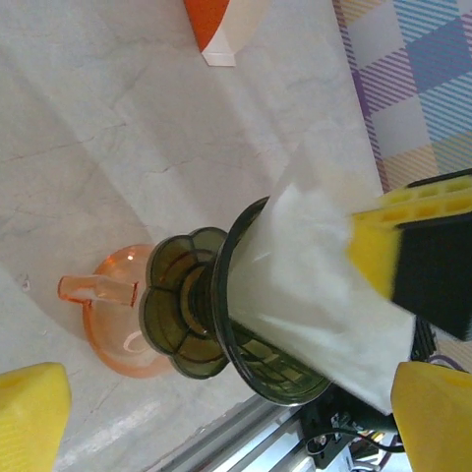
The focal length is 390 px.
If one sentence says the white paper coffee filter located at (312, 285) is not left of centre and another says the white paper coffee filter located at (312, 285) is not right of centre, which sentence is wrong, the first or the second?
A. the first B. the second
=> B
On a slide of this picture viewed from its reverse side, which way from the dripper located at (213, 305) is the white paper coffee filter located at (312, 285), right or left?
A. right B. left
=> B
